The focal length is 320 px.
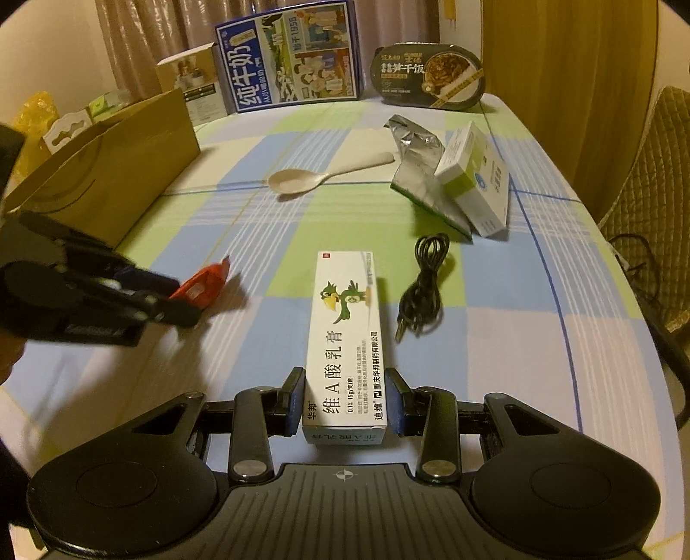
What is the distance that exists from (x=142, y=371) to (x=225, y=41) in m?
0.65

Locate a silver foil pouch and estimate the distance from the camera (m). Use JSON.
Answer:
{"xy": [421, 172], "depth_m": 0.252}

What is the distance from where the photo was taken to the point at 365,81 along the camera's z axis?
59.5 cm

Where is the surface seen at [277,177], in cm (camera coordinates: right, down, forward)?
(-7.4, -13.4, 33.7)

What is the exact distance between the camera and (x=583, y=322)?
0.19 m

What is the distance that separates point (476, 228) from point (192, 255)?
27.1 centimetres

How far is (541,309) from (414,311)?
0.10 metres

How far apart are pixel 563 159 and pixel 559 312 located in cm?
73.4

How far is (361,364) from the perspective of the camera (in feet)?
0.46

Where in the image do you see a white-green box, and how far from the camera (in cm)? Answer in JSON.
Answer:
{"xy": [477, 181], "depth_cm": 23.6}

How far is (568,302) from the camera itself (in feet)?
0.67

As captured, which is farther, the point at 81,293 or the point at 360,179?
the point at 360,179

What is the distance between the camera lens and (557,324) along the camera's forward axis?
195 mm

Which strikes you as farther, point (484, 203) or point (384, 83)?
point (384, 83)

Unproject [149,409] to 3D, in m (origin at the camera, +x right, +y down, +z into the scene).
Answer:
(-0.134, 0.077, 0.183)

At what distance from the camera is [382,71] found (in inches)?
19.41

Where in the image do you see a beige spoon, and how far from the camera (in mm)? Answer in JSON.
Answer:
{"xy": [319, 179], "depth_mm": 357}

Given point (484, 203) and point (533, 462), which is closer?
point (533, 462)

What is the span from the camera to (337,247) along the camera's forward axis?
27.2 cm

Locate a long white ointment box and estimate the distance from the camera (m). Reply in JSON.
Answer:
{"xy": [345, 340], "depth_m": 0.151}

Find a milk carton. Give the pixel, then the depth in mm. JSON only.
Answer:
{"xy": [289, 56], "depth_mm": 506}

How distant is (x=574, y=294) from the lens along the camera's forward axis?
0.21m

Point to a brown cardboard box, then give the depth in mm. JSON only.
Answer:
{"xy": [108, 172], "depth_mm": 287}
